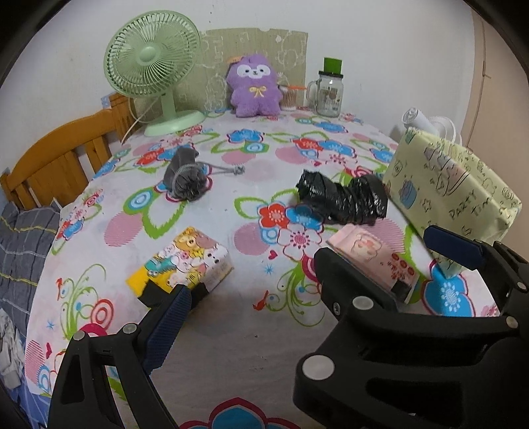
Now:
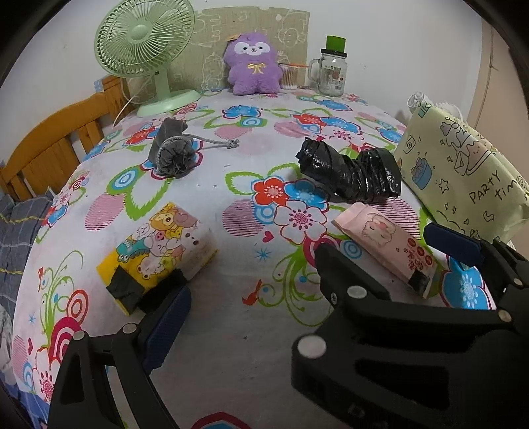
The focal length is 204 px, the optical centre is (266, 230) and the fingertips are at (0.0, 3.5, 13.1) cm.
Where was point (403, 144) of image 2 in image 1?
[392, 168]
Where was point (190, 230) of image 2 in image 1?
[211, 250]
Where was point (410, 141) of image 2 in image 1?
[397, 166]
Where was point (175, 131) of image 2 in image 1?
[188, 159]
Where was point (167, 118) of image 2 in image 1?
[180, 146]
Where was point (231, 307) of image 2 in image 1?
[243, 312]
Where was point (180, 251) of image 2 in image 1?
[204, 268]
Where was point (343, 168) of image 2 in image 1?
[335, 196]
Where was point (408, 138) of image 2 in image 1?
[396, 163]
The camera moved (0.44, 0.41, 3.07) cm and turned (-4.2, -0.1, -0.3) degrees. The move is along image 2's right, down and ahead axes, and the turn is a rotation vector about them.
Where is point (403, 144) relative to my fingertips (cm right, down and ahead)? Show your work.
Same point in image 1: (392, 168)
Lens distortion: too large to triangulate
Estimated depth ≈ 17.9 cm
Right of the camera ≈ 15.7 cm
Down from the camera ≈ -9.9 cm
From the fingertips = (right, down, depth) - fingertips = (15.7, -9.9, 17.9) - (0.0, 3.5, 13.1) = (15.7, -13.4, 4.8) cm
Would closing now pinch that exact spot? no
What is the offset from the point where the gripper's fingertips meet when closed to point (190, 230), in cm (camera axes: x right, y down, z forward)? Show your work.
Same point in image 1: (211, 250)
Lens distortion: small
Without the rotation = (211, 250) rotated by (4.2, 0.1, 0.3) degrees = (212, 235)
Disparity in x = 212 - 190 = 22 px
Pixels from centre = 212 - 266 = -54 px
Depth = (focal length · move right - pixels from centre · move ahead) / disparity = (204 · 0.44 - (-54) · 3.07) / 22 = (89.76 - (-165.78)) / 22 = 255.54 / 22 = 11.6 cm
Right of the camera ≈ -4.6 cm
Down from the camera ≈ 0.0 cm
From the fingertips = (right, down, depth) - fingertips = (-4.6, 0.0, 11.6) - (0.0, 3.5, 13.1) = (-4.6, -3.5, -1.5) cm
Would closing now pinch that exact spot? no
